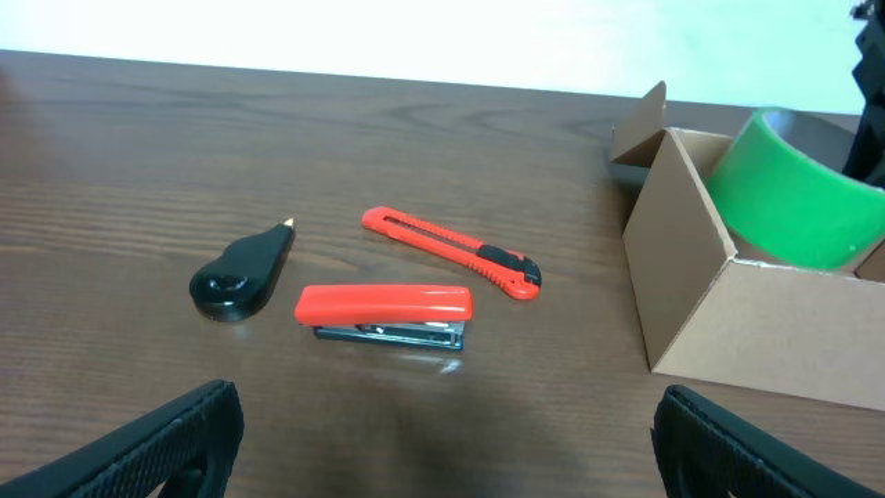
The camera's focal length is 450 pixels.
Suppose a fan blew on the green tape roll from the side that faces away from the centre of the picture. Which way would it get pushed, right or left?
left
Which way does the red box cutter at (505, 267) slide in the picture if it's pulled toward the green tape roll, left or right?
right
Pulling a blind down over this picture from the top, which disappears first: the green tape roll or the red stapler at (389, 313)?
the green tape roll
